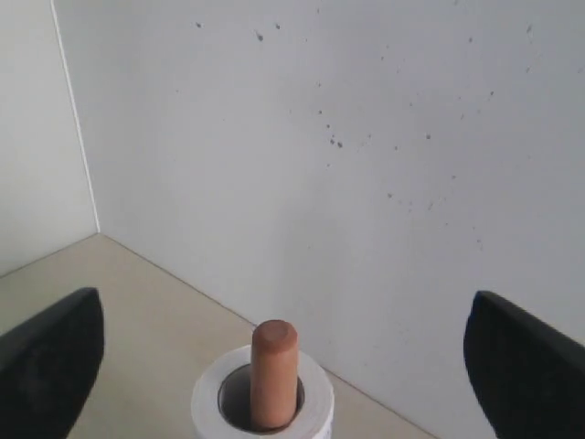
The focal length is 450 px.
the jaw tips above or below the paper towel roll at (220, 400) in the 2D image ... above
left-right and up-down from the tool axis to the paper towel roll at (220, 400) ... 1.5 inches left; 4.8 inches down
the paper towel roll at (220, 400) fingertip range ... 6.3 inches
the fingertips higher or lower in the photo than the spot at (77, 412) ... higher
